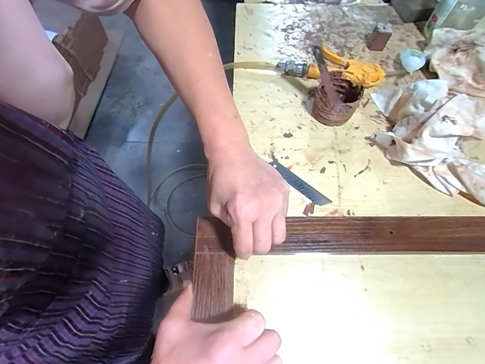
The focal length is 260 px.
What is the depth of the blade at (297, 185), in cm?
36.6
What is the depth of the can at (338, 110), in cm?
39.7
